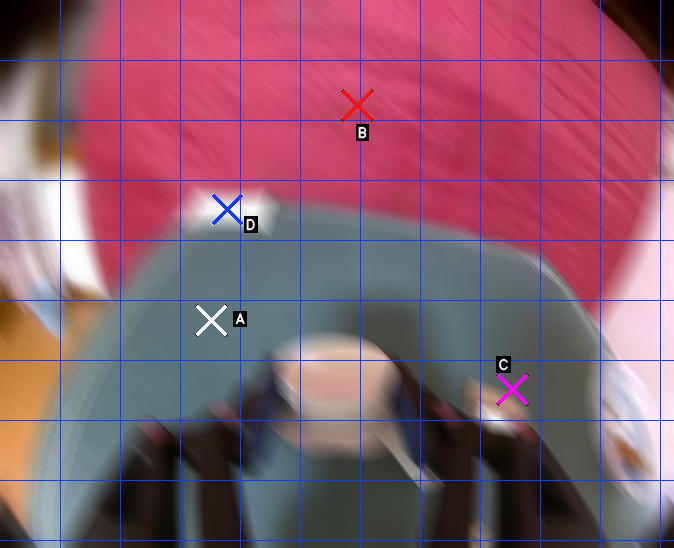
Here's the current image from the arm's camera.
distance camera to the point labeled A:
227 mm
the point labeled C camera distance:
210 mm
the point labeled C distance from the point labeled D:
473 mm
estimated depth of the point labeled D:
390 mm
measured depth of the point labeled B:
345 mm
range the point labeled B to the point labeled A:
391 mm
